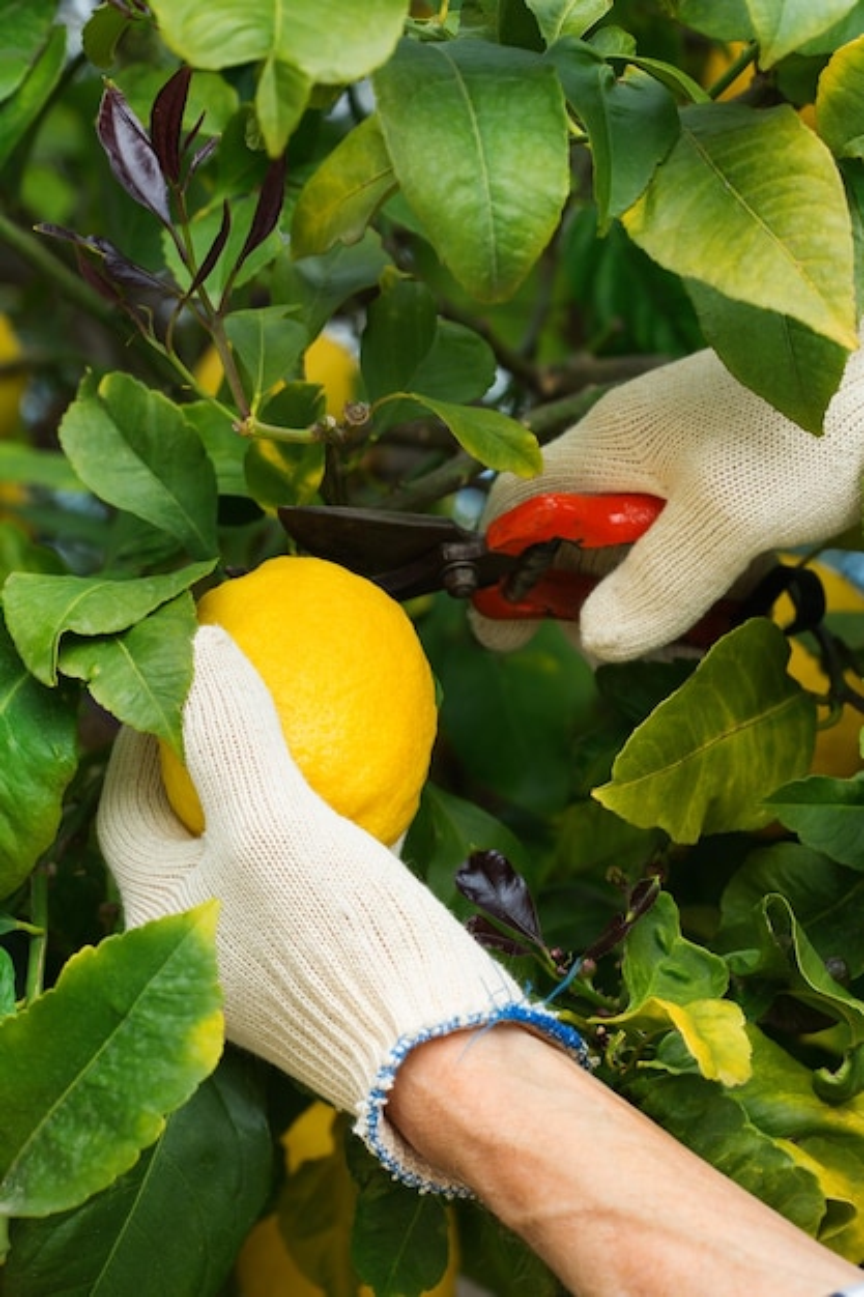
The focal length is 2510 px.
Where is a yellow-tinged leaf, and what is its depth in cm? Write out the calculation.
Pixel: (755, 216)
Edges: (678, 139), (856, 330)
Size in pixels = sqrt((856 - 678)**2 + (330 - 139)**2) = 261 px
Physical size ~ 7.7 cm
Depth = focal length * physical size / size in pixels = 2510 * 7.7 / 261 = 74.0 cm
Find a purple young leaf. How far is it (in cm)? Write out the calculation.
Pixel: (131, 154)
Edges: (106, 85), (166, 224)
Size in pixels = sqrt((166 - 106)**2 + (224 - 85)**2) = 151 px
Physical size ~ 4.7 cm
Depth = focal length * physical size / size in pixels = 2510 * 4.7 / 151 = 78.1 cm
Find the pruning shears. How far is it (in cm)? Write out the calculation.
Pixel: (506, 554)
Edges: (282, 525), (817, 599)
Size in pixels = sqrt((817 - 282)**2 + (599 - 525)**2) = 540 px
Physical size ~ 18.9 cm
Depth = focal length * physical size / size in pixels = 2510 * 18.9 / 540 = 87.8 cm
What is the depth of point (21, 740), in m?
0.792
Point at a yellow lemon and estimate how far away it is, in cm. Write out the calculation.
Pixel: (330, 688)
Edges: (268, 560), (402, 831)
Size in pixels = sqrt((402 - 268)**2 + (831 - 560)**2) = 302 px
Physical size ~ 9.8 cm
Depth = focal length * physical size / size in pixels = 2510 * 9.8 / 302 = 81.5 cm
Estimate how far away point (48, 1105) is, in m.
0.724
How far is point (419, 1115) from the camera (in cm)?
75.6
